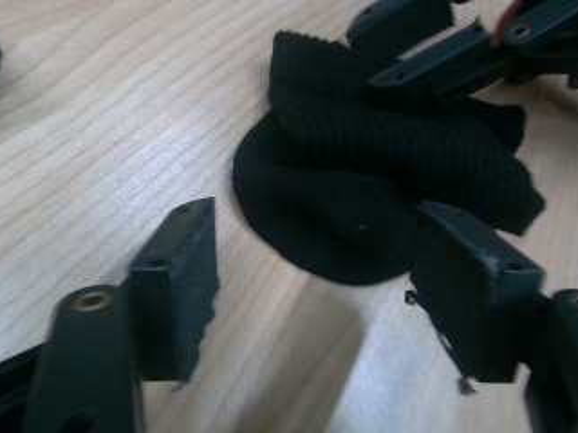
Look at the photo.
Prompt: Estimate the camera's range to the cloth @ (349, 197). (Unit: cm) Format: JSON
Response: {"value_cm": 12.7}

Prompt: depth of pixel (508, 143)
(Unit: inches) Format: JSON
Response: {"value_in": 6.8}

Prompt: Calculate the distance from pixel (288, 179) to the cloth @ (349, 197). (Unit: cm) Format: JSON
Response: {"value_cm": 2.2}

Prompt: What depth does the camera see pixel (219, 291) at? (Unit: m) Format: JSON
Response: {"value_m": 0.106}

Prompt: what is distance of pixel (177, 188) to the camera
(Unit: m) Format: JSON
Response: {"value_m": 0.120}

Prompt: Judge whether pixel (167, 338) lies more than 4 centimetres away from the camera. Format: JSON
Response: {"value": true}

